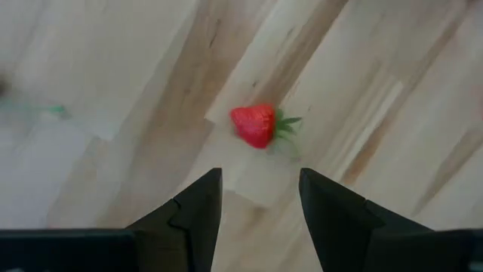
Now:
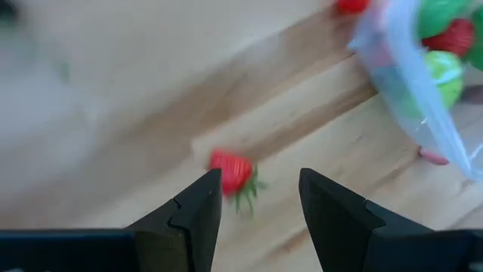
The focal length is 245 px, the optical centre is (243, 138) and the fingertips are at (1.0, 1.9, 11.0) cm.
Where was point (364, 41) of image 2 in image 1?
out of view
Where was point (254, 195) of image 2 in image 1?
[291, 132]
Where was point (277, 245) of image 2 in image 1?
[343, 173]
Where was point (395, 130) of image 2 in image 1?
out of view
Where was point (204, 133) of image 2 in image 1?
[213, 100]
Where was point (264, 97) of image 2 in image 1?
[250, 32]
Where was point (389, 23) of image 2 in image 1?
out of view
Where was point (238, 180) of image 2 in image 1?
[266, 126]
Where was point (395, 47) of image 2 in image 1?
out of view
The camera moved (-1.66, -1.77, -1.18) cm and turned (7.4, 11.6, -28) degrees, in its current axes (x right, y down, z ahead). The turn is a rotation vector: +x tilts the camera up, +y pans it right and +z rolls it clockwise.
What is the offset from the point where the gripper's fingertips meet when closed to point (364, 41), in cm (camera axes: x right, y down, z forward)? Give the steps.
Same point in image 1: out of view, so can't triangulate
Estimated depth ≈ 16.9 cm
Right of the camera ≈ 8.5 cm
Down from the camera ≈ -6.8 cm
From the fingertips = (right, down, depth) − fingertips = (8.5, -6.8, 16.9) − (1.0, 1.9, 11.0) = (7.5, -8.7, 5.9) cm
If I closed now, would that point be between the fingertips? no
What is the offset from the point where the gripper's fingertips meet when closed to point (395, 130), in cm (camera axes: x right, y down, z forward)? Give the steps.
Same point in image 1: out of view, so can't triangulate
Estimated depth ≈ 24.4 cm
Right of the camera ≈ 15.3 cm
Down from the camera ≈ -0.8 cm
From the fingertips = (right, down, depth) − fingertips = (15.3, -0.8, 24.4) − (1.0, 1.9, 11.0) = (14.3, -2.7, 13.4) cm
If I closed now, would that point be between the fingertips? no
